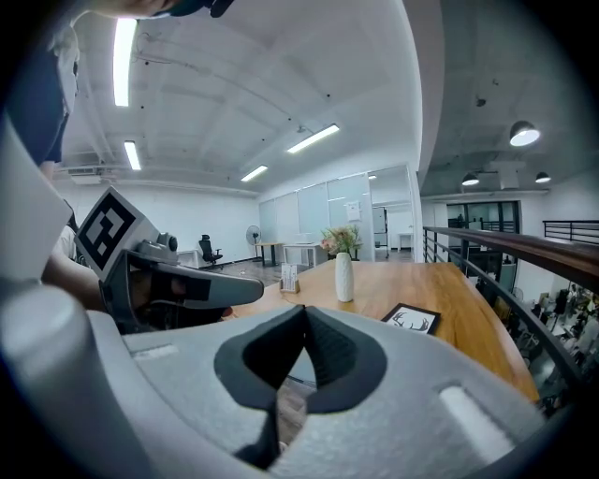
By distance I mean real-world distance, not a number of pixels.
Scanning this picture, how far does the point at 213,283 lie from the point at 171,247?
0.08 m

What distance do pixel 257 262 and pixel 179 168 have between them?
440.6cm

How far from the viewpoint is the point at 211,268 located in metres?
4.37

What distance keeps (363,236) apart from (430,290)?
118.03 inches

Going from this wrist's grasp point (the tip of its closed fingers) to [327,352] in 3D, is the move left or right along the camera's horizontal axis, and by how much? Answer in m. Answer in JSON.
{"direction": "right", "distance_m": 0.022}

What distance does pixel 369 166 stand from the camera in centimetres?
307.4

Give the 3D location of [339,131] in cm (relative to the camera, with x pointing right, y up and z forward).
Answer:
(85.8, 248.5, 282.9)

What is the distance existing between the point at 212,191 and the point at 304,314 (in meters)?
5.94

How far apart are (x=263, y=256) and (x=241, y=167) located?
3.36 metres

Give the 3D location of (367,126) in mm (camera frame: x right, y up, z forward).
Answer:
(1458, 2493, 2562)

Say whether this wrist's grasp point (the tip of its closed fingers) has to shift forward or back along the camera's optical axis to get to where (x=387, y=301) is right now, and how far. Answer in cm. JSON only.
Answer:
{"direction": "forward", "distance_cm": 37.7}

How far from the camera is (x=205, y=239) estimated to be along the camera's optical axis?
4289 millimetres

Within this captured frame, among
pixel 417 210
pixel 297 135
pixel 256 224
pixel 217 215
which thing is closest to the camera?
pixel 417 210

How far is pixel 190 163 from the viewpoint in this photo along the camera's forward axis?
3706 millimetres

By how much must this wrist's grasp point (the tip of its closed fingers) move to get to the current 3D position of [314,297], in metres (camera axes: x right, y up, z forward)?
(0.058, -0.224, 0.505)

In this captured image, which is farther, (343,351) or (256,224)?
(256,224)

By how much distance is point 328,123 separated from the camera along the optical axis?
2614 millimetres

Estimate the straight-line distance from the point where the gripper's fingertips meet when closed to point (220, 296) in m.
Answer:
0.07

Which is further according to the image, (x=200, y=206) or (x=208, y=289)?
(x=200, y=206)

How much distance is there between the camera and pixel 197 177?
4.09 metres

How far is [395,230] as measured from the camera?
3815 millimetres

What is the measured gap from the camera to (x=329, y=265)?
3.846ft

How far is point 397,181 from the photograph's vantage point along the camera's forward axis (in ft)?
10.86

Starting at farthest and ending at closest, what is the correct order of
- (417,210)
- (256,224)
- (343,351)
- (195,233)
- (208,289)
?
(256,224)
(195,233)
(417,210)
(208,289)
(343,351)

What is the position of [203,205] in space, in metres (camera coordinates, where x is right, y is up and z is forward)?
(-3.547, 1.133, 4.410)

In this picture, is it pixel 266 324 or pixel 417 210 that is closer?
pixel 266 324

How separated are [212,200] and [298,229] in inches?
132.82
